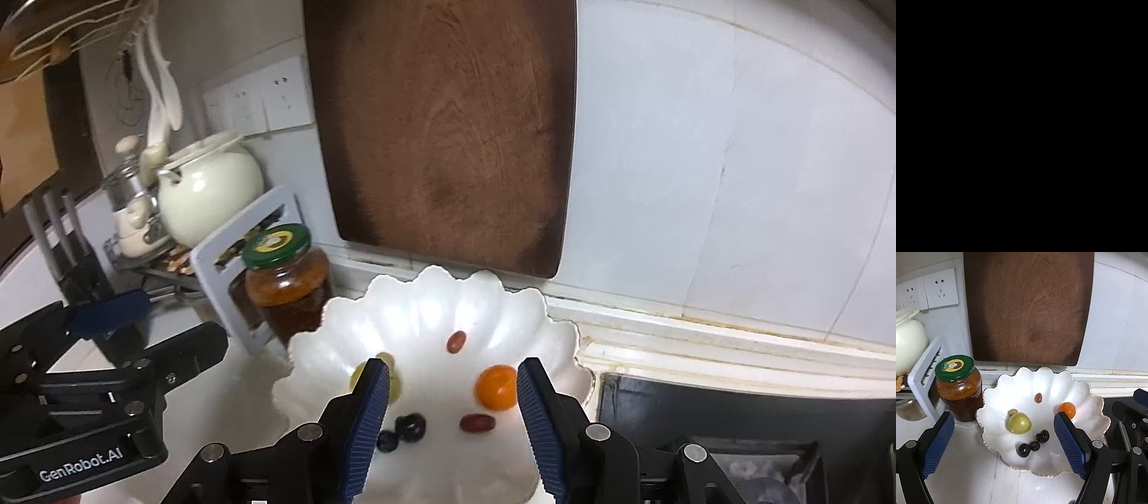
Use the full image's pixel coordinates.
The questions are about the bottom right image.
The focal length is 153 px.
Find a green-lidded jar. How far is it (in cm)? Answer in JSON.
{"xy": [958, 387], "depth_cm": 28.3}
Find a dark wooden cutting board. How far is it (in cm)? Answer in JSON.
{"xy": [1027, 291], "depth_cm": 27.0}
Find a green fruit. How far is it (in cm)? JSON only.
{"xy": [1019, 423], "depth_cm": 29.5}
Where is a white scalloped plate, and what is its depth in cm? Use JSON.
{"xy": [1092, 402], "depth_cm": 31.9}
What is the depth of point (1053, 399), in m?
0.388
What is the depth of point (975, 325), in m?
0.328
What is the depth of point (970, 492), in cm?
22.1
